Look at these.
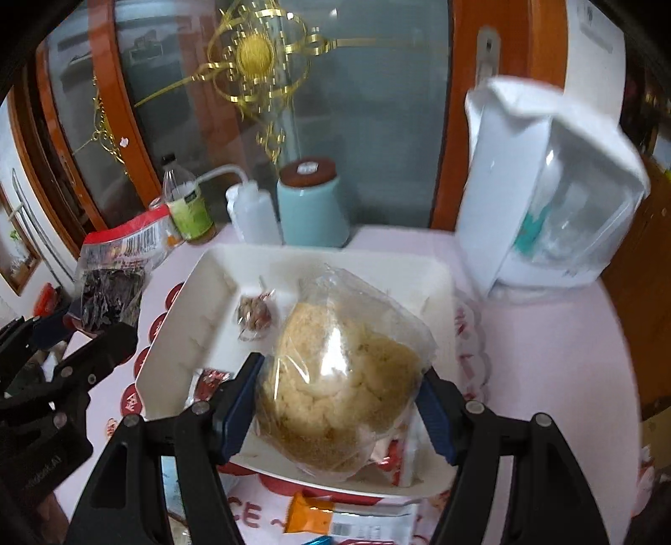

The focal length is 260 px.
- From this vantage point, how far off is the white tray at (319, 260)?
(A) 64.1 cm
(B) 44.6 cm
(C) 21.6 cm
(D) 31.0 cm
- (D)
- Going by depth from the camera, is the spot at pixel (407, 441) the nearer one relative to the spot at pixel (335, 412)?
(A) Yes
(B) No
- (B)
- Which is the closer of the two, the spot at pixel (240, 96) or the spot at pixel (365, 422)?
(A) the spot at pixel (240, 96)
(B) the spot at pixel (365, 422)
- (B)
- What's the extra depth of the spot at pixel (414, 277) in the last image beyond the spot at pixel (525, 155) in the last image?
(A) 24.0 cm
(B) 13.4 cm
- (B)
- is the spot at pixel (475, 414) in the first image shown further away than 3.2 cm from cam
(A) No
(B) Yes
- (B)
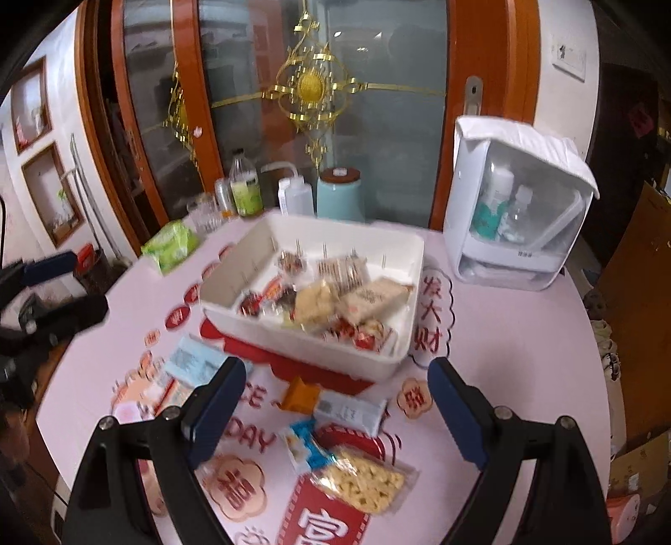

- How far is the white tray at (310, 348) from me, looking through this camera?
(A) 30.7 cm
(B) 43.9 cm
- (A)
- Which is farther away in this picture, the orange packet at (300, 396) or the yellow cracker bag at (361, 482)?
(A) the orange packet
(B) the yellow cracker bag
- (A)
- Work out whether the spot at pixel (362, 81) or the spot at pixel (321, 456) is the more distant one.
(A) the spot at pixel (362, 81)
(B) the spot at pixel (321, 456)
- (A)
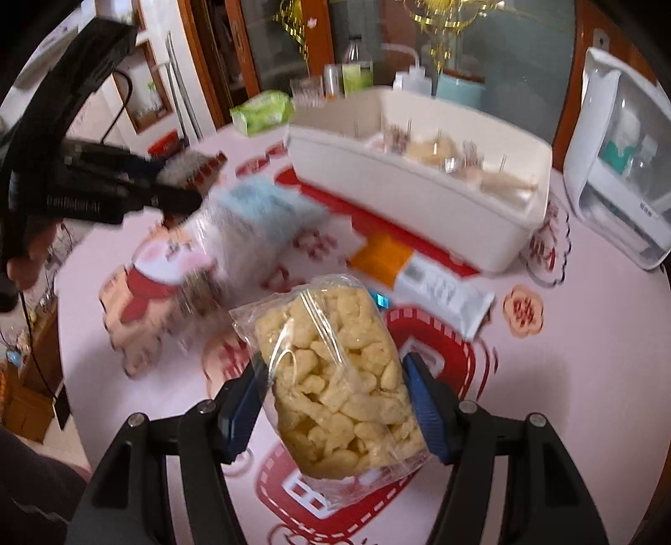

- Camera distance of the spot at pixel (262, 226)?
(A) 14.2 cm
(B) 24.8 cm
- (B)
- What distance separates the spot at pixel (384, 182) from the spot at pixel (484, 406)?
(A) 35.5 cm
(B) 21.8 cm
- (B)
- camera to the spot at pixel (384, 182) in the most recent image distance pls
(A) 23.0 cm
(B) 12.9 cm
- (A)
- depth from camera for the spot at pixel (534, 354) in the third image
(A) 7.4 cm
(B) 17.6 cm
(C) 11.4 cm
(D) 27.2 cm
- (B)
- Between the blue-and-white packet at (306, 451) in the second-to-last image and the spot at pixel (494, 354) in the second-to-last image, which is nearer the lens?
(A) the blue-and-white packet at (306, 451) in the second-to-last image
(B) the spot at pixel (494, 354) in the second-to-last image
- (A)
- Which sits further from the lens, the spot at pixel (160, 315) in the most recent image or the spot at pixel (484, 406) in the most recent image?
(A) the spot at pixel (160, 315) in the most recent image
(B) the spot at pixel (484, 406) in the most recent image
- (A)
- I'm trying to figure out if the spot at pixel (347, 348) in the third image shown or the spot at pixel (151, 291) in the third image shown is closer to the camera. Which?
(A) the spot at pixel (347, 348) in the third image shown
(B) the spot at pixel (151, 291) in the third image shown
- (A)
